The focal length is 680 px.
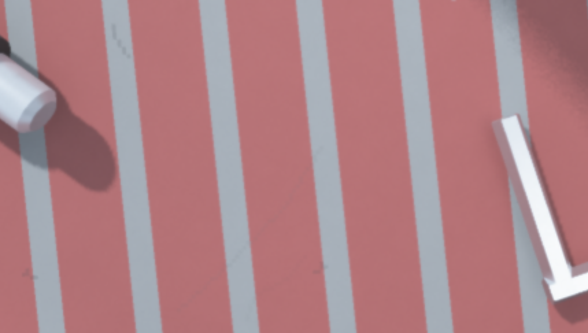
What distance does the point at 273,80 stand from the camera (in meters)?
0.132

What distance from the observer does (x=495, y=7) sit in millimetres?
130

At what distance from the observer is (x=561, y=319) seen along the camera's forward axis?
0.128m

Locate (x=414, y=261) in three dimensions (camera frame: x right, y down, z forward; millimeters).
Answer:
(23, 18, 130)

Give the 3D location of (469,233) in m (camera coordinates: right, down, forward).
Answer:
(0.034, 0.013, 0.129)

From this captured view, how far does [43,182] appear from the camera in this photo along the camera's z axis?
5.26 inches

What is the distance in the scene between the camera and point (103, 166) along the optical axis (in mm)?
133

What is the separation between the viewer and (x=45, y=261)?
13.3 cm

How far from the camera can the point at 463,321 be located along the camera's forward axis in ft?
0.424

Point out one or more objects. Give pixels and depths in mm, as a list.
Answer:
- hex key (544, 224): 124 mm

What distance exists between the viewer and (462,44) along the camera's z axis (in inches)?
5.12
